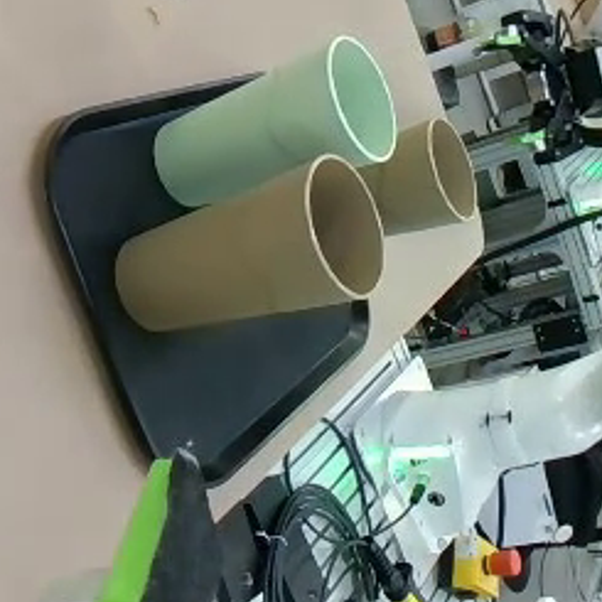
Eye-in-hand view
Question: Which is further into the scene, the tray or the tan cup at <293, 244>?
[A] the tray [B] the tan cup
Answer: [A]

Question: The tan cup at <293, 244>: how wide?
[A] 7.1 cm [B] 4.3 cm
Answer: [A]

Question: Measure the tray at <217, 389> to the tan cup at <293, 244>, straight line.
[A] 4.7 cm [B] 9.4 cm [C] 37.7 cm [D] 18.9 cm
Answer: [D]

